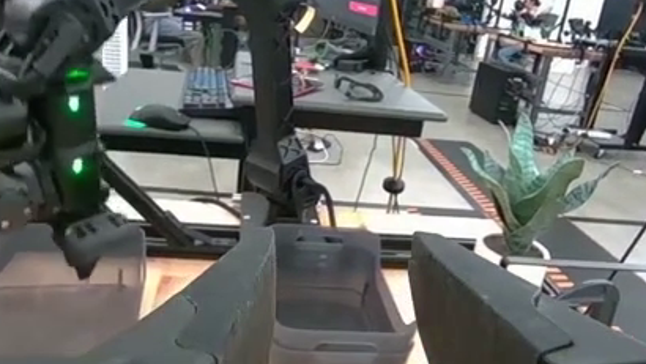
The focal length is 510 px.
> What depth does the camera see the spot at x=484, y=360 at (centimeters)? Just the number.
8
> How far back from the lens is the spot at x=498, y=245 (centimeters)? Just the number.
71
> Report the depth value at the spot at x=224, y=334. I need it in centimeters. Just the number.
6
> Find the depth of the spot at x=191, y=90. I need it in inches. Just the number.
48
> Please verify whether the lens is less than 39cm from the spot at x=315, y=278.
Nope.
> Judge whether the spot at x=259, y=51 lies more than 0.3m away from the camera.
Yep.
